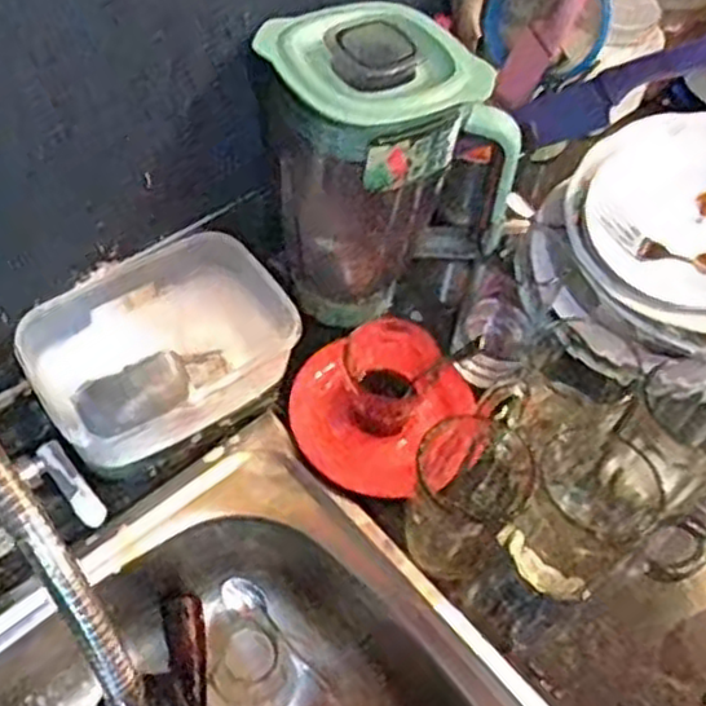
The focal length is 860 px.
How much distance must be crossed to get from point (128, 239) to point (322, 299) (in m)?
0.176

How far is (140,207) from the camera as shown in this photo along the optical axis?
2.160 feet

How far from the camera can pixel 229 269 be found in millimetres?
706

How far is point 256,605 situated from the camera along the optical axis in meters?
0.720

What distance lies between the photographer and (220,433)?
2.228ft

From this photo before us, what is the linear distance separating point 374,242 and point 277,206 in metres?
0.085

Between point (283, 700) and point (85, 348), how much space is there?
322 millimetres

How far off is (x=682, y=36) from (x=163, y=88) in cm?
61.1

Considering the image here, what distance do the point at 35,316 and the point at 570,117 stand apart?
1.632ft

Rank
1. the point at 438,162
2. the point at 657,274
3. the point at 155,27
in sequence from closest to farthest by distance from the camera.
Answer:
the point at 155,27, the point at 438,162, the point at 657,274

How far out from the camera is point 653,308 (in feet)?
2.244

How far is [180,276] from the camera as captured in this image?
70.8 centimetres

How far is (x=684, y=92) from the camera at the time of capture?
0.989 metres

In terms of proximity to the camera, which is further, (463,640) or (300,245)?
(300,245)

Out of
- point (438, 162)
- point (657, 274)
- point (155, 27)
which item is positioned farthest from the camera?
point (657, 274)

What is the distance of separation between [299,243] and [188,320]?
0.113 meters

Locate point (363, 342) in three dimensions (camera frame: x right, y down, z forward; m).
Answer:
(0.007, -0.010, 0.684)

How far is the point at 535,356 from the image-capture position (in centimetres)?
73.4

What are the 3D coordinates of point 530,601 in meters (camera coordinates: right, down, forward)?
(0.124, 0.176, 0.643)

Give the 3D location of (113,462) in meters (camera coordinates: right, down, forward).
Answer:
(-0.182, 0.082, 0.641)

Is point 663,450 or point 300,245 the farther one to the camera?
point 300,245

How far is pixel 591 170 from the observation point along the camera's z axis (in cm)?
71.6

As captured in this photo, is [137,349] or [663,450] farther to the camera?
[137,349]
